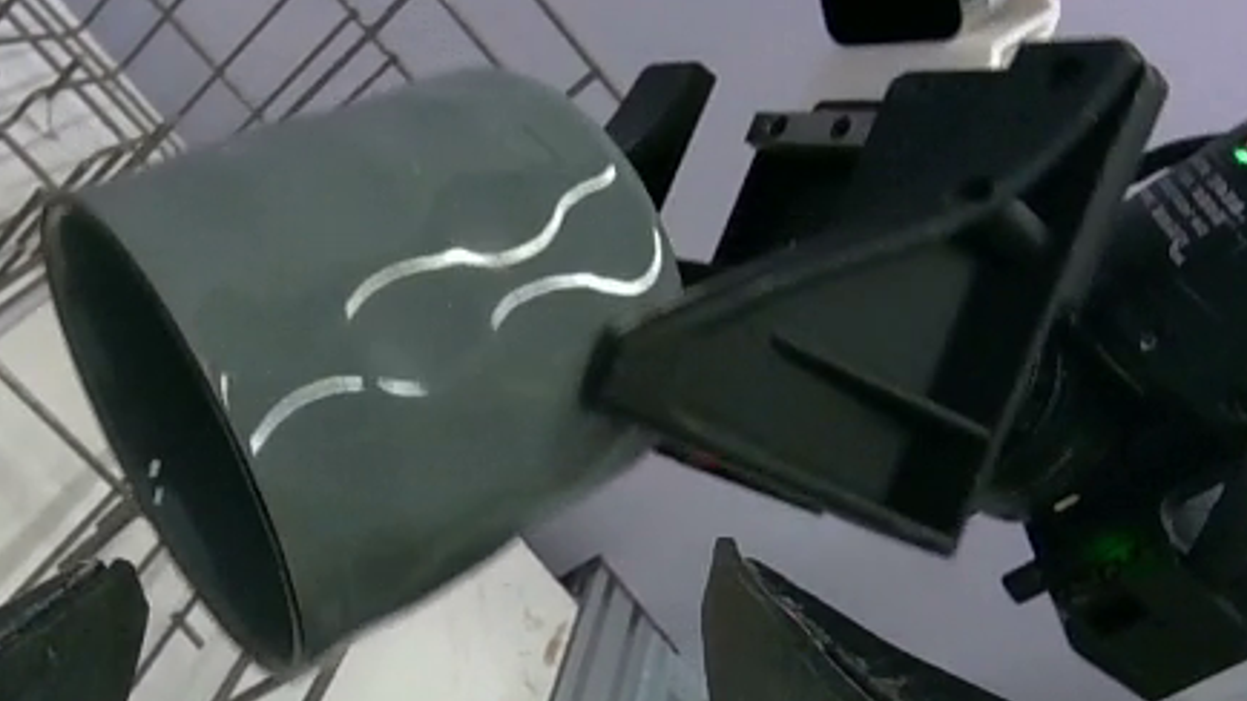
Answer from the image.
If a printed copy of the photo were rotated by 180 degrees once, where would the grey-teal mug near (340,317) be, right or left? right
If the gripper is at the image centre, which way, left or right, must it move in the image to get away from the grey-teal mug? right
